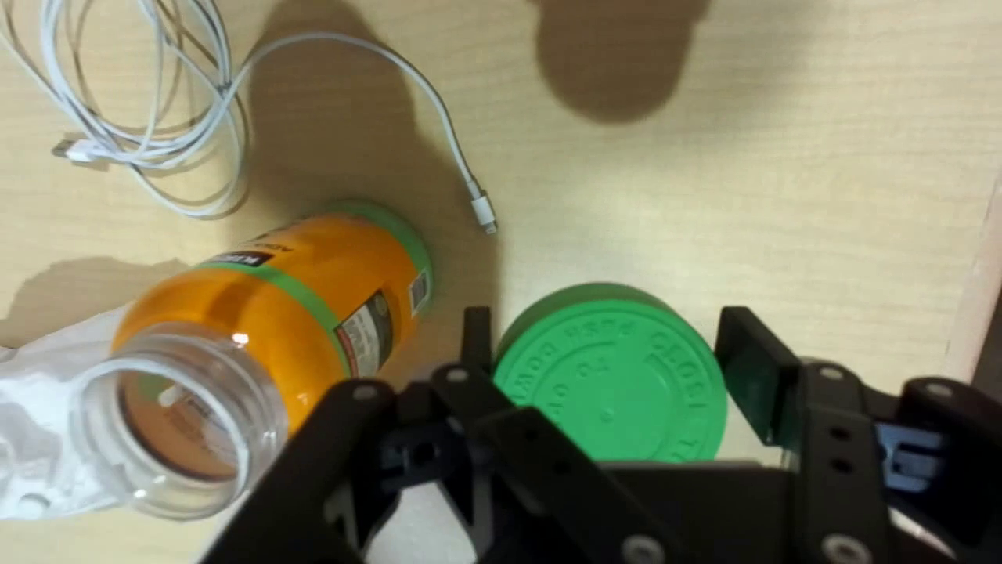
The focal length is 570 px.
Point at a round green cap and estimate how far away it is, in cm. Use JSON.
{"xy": [618, 384], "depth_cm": 16.4}
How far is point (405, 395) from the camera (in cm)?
12.2
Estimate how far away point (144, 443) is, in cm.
20.4
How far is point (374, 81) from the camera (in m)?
0.312
